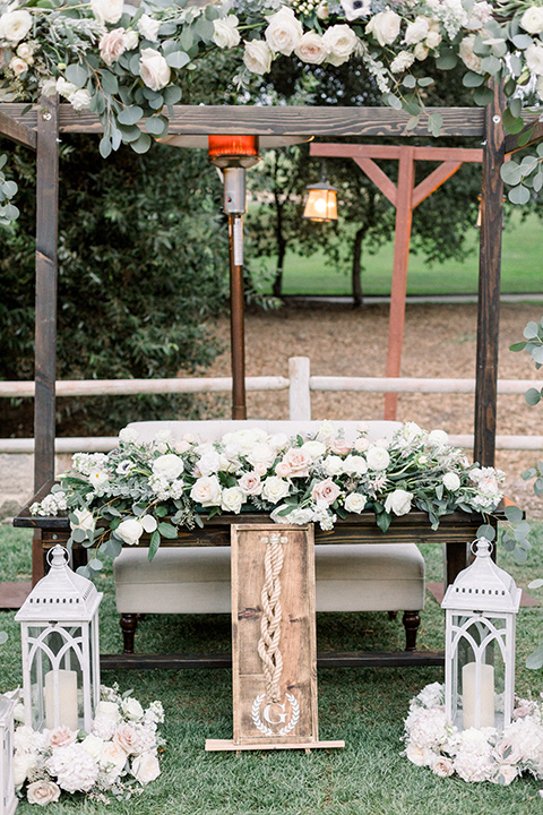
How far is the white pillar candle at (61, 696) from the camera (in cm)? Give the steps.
Opposite edges: (60, 669), (61, 726)
Real size ≈ 17.2 cm
Apparent size = sqrt((61 - 60)^2 + (726 - 669)^2) = 57 px
Focal length ≈ 830 px
Distance = focal length * real size / apparent size = 830 * 17.2 / 57 = 250.5 cm
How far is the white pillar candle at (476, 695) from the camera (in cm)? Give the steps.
Opposite edges: (476, 663), (476, 727)
Real size ≈ 19.8 cm
Apparent size = 727 - 663 = 64 px
Distance = focal length * real size / apparent size = 830 * 19.8 / 64 = 256.8 cm
